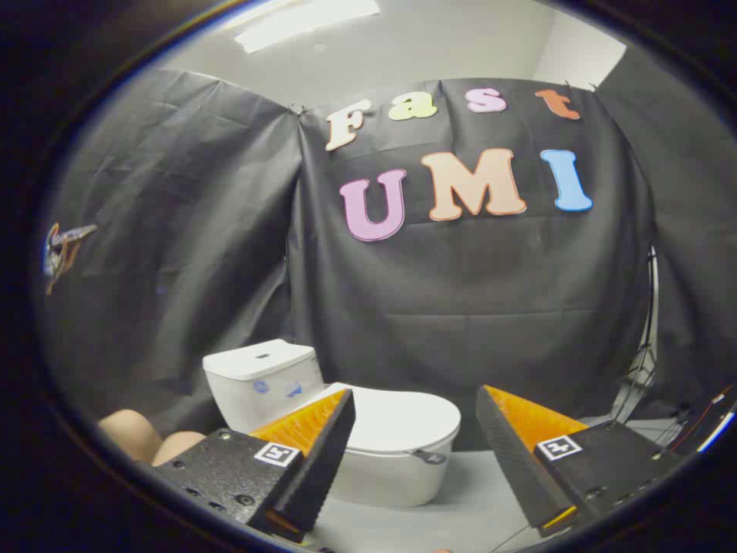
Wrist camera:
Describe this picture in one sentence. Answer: A fisheye view shows a two-fingered gripper in front of a white toilet with its lid down, with colorful letters spelling "Fast UMI" on a black backdrop behind it.
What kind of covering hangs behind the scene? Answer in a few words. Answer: Black fabric-like curtains
What depth would a depth sensor at the camera report for the black cloth wall at (458, 308)? A rough figure will do. Write numbers in words. Answer: Seventy-nine centimetres
What is the Euclidean distance between the spot at (444, 347) and the black cloth wall at (458, 308)? A rough figure will do. Write numbers in words. Answer: Seventeen centimetres
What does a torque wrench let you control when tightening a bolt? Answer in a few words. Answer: The amount of torque applied
Let me know the depth of the spot at (272, 160). A rough figure will do. Write numbers in words. Answer: One hundred three centimetres
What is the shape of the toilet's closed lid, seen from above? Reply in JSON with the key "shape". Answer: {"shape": "oval"}
